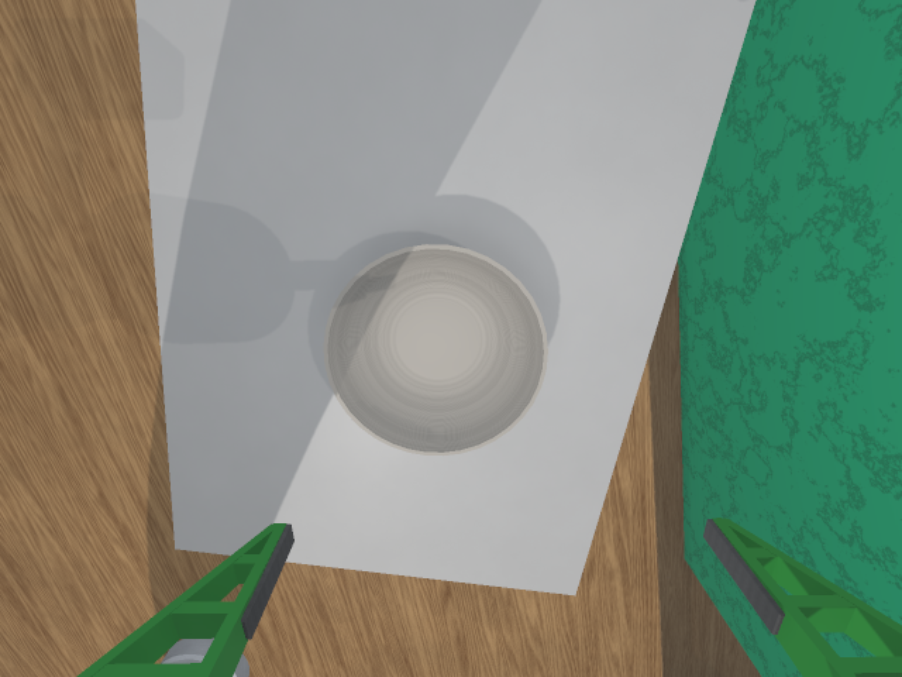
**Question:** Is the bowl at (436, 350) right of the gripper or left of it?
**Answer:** left

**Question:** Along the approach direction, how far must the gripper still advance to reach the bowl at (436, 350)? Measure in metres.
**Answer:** It's 0.23 metres.

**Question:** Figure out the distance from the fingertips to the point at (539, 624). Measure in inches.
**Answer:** That's about 17 inches.

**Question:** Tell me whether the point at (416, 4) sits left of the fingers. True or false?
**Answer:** True

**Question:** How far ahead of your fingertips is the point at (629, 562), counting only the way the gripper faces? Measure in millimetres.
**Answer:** Around 226 millimetres to go.

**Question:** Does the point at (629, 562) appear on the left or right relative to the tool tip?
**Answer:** Right, no doubt.

